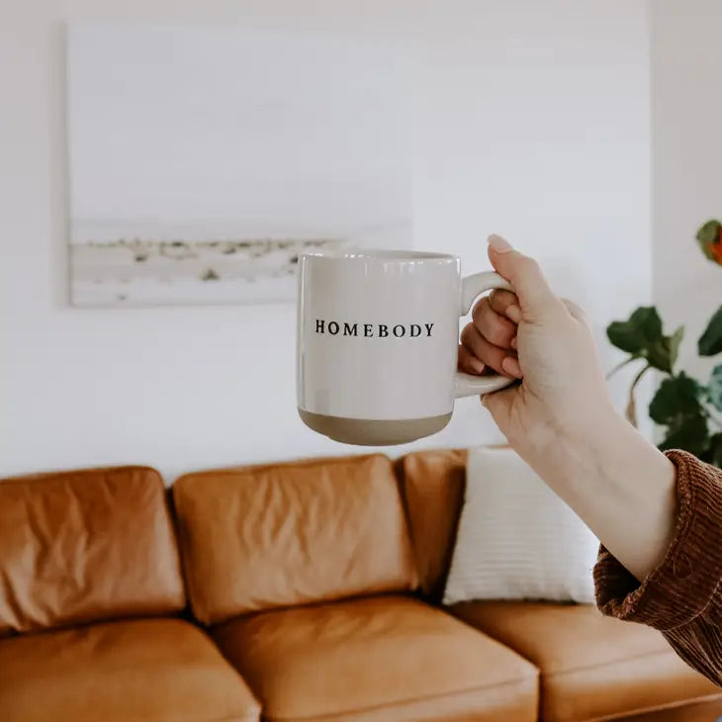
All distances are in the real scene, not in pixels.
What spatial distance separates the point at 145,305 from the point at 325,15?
99 cm

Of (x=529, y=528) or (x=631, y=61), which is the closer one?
(x=529, y=528)

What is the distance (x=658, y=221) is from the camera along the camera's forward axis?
3.46 meters

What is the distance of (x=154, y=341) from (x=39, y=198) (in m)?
0.49

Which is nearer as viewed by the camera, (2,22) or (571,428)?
(571,428)

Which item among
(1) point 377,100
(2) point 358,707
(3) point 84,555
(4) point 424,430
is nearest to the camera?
(4) point 424,430

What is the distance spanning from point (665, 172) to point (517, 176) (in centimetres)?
58

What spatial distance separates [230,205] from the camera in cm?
285

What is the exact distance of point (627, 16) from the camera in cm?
334

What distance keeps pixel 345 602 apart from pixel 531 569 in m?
0.50

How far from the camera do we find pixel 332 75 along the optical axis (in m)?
2.94

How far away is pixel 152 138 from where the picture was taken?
276 cm

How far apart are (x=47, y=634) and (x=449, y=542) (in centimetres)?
110

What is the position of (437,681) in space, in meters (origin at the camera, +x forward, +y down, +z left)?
(2.21, 0.70, -0.17)

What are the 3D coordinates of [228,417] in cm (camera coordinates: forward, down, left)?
(292, 16, 38)

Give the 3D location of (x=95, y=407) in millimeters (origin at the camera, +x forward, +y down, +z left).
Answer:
(2770, 129, 727)

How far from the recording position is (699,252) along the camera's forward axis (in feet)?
11.1

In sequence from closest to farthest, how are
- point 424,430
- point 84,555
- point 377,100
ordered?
1. point 424,430
2. point 84,555
3. point 377,100

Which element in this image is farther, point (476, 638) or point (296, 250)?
point (296, 250)

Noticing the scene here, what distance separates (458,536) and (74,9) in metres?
1.75

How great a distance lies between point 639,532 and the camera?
921 mm

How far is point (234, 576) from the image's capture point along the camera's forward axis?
2.62 meters

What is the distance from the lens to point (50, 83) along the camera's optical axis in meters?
2.68
